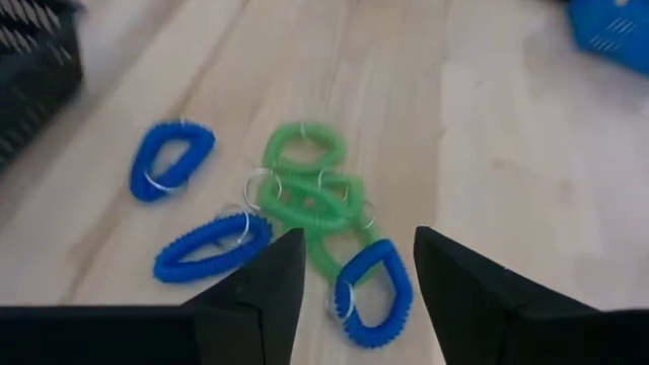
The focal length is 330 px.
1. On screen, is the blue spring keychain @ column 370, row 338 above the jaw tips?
No.
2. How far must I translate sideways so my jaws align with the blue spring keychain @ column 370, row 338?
0.5 inches right or so.
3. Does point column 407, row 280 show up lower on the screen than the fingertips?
Yes.
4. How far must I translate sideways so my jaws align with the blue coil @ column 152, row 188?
4.3 inches left or so.
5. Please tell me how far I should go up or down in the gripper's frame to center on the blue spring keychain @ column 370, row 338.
You'd move 3.2 inches down.
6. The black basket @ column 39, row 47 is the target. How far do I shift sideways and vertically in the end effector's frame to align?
It's 6.3 inches left and 2.5 inches up in the gripper's frame.
